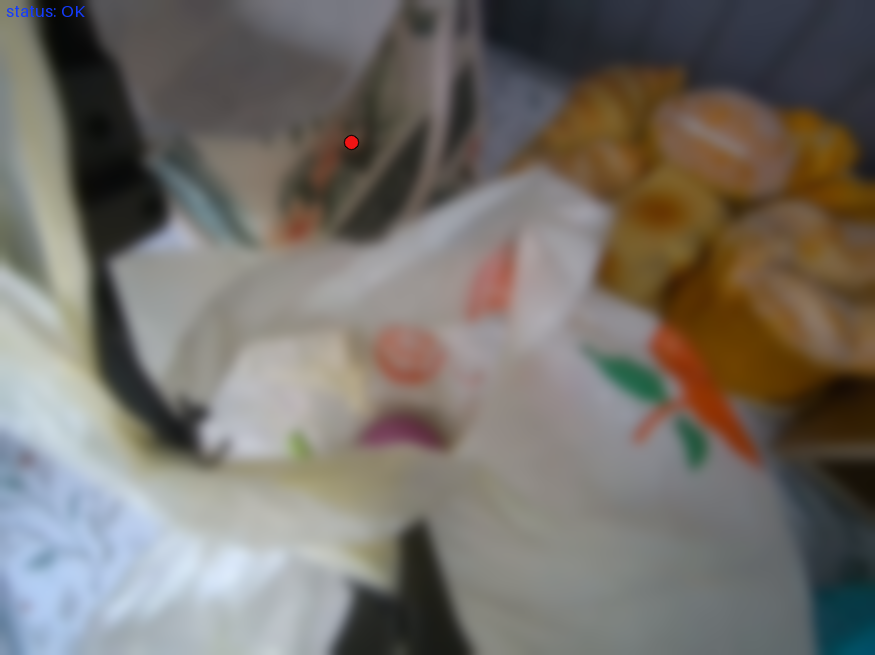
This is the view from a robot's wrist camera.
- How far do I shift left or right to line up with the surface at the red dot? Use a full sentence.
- The lateral shift required before the jaws line up with the surface at the red dot is 27mm left.
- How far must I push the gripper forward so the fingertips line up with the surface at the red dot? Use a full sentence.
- Projected onto the approach axis, the distance from the fingertips to the surface at the red dot comes to 174mm.
